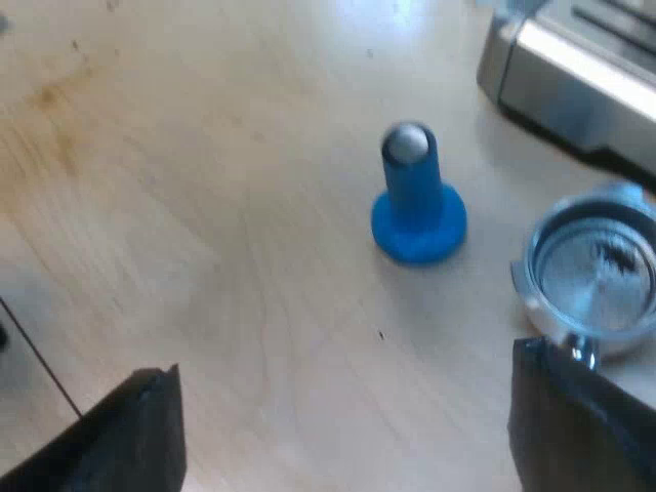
**The table near 205,205 and the point at 516,33: which of them is farther from the lens? Reply in plain English.**
Farther: the table near 205,205

**The point at 169,324 and the point at 499,467: which of them is farther from the lens? Reply in plain English.**
Farther: the point at 169,324

**The point at 399,208 and the point at 85,240: which of them is farther from the lens? Reply in plain English.**
Farther: the point at 85,240

**The point at 147,466 and the point at 153,187: which of them is farther from the lens? Reply in plain English.**
Farther: the point at 153,187

**What's the spatial distance between the point at 399,208 and the table near 205,205? Use cm. Reply in plain English.**
My estimate is 12.9 centimeters.

**From the point at 147,466, how far is the point at 516,33? Use cm. Reply in plain English.**
Roughly 29.6 centimeters.

**Distance between the point at 169,324 and the point at 85,240 please
Use cm. Reply in plain English.**
I get 8.5 centimeters.

